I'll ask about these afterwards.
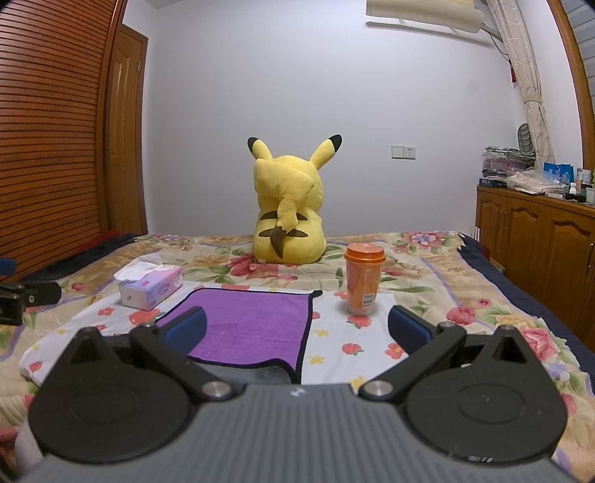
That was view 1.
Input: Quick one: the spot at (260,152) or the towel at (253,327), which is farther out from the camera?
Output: the spot at (260,152)
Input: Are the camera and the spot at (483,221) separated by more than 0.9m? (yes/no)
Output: yes
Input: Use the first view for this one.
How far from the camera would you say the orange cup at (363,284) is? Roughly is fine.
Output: about 0.5m
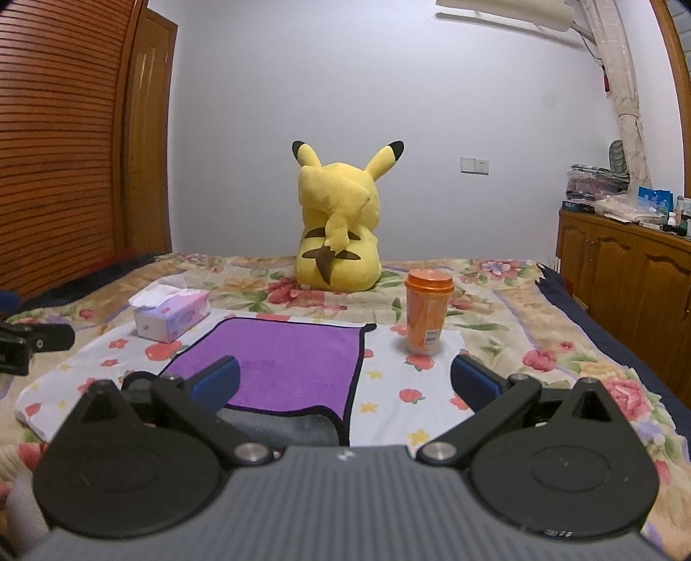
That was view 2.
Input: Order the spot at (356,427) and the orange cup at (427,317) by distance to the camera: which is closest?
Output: the spot at (356,427)
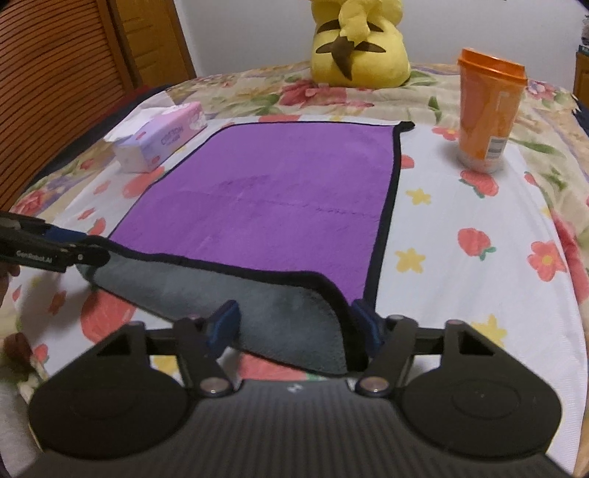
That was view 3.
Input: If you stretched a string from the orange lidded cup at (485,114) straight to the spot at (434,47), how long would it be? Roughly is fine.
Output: about 1.4m
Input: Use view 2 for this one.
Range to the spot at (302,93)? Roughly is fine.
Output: about 1.6m
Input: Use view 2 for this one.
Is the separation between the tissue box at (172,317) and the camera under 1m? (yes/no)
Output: yes
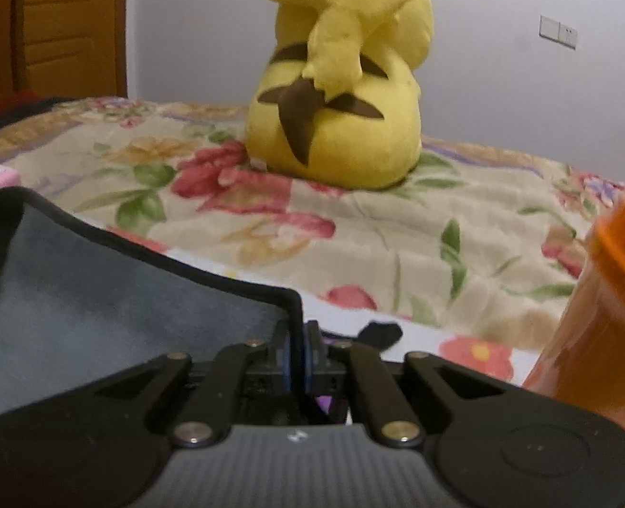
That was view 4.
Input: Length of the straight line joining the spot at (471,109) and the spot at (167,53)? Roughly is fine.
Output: about 1.4m
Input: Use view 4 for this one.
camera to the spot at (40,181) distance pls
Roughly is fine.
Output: about 0.4m
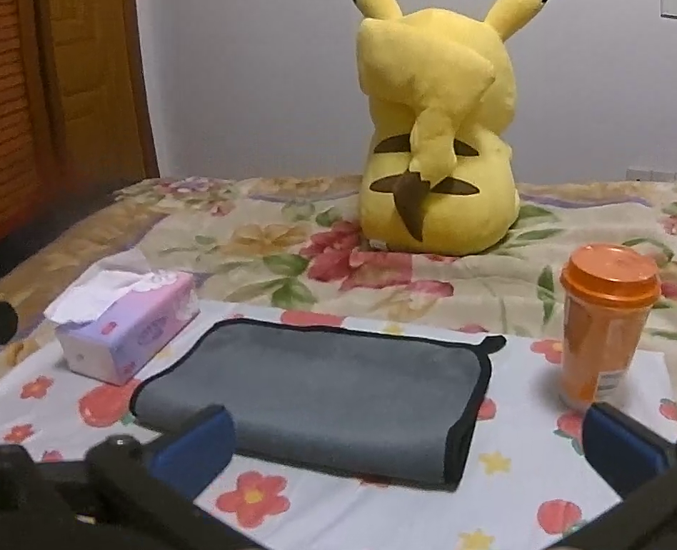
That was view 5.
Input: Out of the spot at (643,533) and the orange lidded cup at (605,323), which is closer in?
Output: the spot at (643,533)
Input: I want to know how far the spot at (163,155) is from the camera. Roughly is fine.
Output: about 2.1m
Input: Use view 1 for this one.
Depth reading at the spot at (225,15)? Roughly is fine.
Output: about 1.5m
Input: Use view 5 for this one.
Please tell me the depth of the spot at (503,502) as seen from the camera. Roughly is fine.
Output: about 0.3m
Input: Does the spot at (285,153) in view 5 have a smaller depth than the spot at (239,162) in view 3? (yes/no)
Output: no
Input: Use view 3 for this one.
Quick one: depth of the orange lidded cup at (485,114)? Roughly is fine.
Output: about 0.2m
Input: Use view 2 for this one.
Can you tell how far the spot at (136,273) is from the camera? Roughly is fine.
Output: about 0.9m
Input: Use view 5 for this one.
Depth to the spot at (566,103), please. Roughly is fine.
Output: about 1.5m
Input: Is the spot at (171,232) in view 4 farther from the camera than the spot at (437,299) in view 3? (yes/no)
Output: yes
